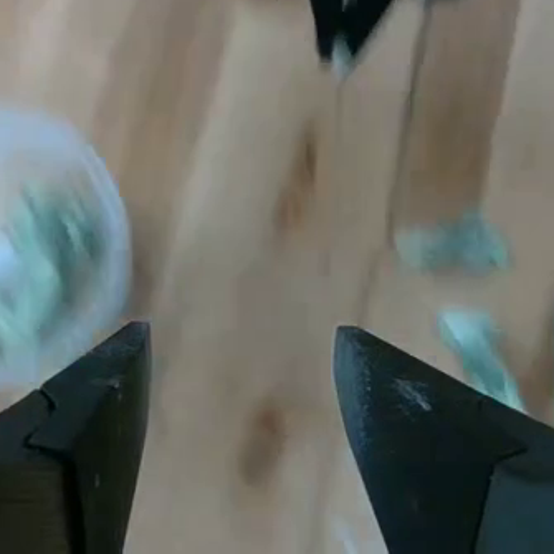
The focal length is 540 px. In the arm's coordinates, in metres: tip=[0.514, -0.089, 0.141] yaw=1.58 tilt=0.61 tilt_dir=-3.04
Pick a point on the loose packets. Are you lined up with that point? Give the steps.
Loose packets: at (472, 331)
Going straight down, the gripper lands at: (247, 380)
Gap right in the image: about 0.098 m
Gap up in the image: about 0.019 m
Image right, in the arm's axes = (cos(yaw), sin(yaw)) = (cos(1.58), sin(1.58)) = (-0.009, 1.000)
Image up, in the arm's axes = (-sin(yaw), cos(yaw)) = (-1.000, -0.009)
Move = gap right * image right + gap up * image up = 0.098 * (-0.009, 1.000) + 0.019 * (-1.000, -0.009) = (-0.020, 0.098) m
Target = tip + move = (0.514, -0.089) + (-0.020, 0.098) = (0.494, 0.009) m
Length of the move = sqrt((-0.020)^2 + 0.098^2) = 0.100 m
Lined up (within 0.02 m)? 0.100 >= 0.02, so no
